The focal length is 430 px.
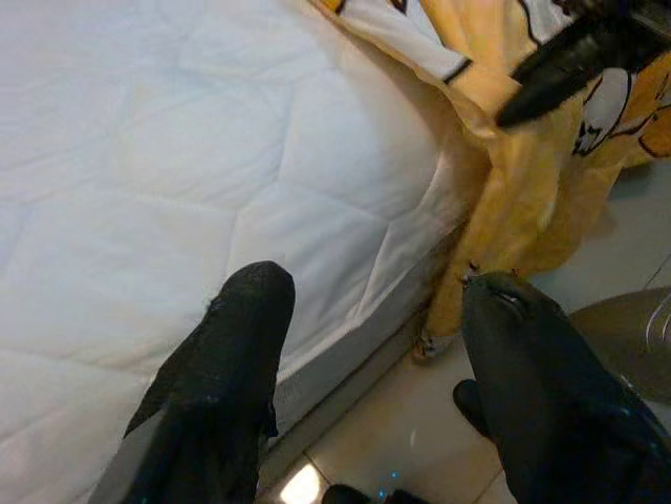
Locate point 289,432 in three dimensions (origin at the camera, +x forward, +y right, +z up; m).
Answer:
(0.554, -0.064, -0.228)

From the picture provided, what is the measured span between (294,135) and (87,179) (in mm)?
135

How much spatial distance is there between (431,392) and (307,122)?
0.684 m

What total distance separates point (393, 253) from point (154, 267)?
17.5cm

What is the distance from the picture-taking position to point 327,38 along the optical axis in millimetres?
335

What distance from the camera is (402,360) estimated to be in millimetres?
864

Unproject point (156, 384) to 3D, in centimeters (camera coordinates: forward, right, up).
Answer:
(6.7, -2.8, -2.0)

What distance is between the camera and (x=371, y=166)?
0.309m

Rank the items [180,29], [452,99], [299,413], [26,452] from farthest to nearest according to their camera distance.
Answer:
1. [299,413]
2. [180,29]
3. [452,99]
4. [26,452]

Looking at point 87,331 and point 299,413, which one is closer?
point 87,331

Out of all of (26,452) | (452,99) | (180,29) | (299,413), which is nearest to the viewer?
(26,452)

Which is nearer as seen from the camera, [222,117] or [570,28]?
[570,28]

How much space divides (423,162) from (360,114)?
0.198 ft

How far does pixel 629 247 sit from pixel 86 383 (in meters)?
1.059

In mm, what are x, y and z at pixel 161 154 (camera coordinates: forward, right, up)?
(281, -116, 66)

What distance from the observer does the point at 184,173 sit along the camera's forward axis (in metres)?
0.276

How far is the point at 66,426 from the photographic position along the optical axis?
0.755 feet

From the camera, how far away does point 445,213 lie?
357 millimetres

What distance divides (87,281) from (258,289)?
20.2cm

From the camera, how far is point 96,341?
0.779ft

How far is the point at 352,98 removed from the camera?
0.315m

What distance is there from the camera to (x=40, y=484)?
22.7 cm
